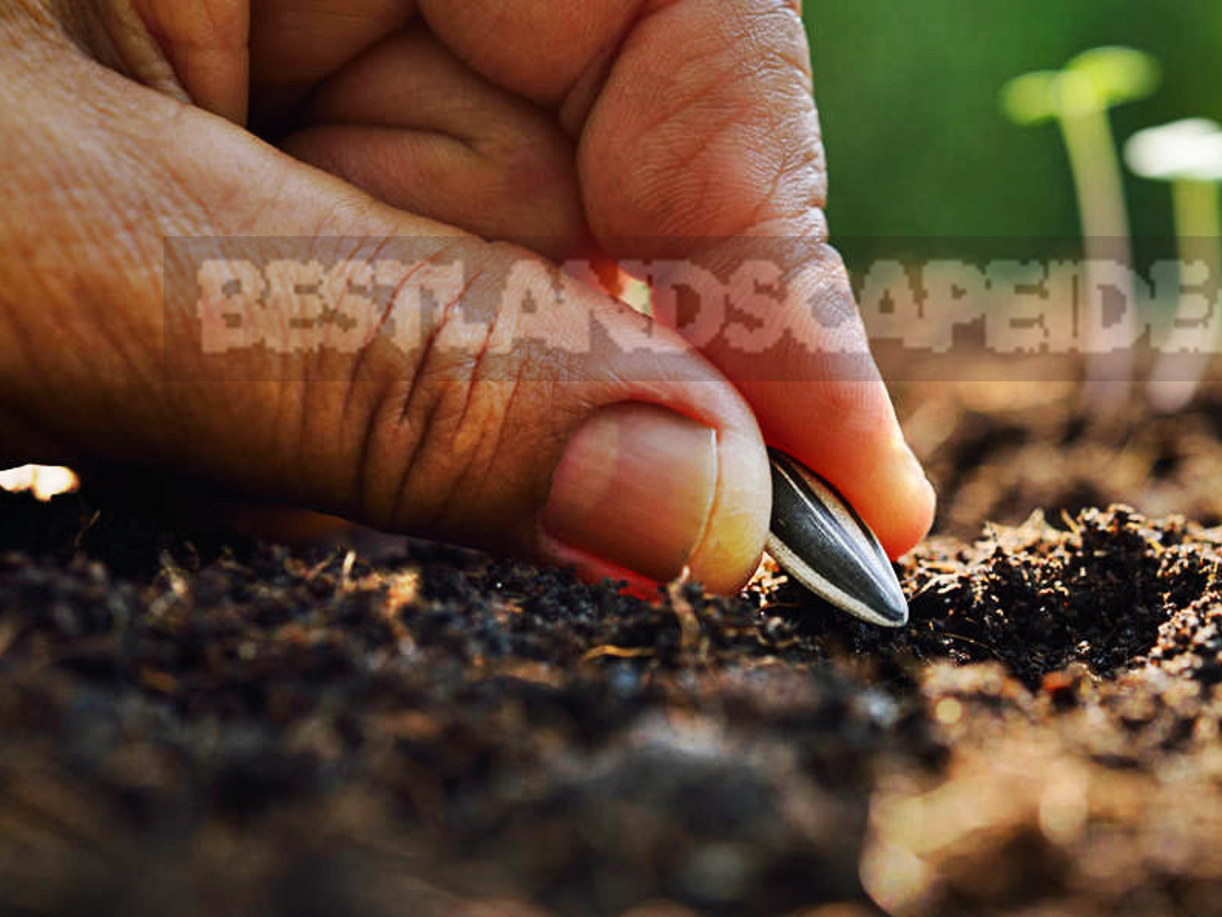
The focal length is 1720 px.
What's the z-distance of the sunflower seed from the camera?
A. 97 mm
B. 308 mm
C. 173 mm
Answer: A
